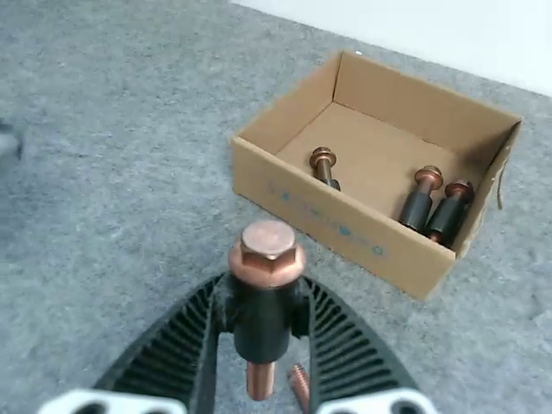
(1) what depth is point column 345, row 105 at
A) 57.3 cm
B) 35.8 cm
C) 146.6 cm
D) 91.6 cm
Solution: B) 35.8 cm
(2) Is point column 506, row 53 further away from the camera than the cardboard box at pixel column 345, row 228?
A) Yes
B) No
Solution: A) Yes
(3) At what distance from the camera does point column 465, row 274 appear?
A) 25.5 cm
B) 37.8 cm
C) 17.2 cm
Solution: A) 25.5 cm
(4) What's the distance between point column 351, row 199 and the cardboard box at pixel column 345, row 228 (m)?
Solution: 0.022 m
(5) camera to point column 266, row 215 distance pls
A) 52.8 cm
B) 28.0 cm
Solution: B) 28.0 cm
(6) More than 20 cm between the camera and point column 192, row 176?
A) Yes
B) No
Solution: A) Yes
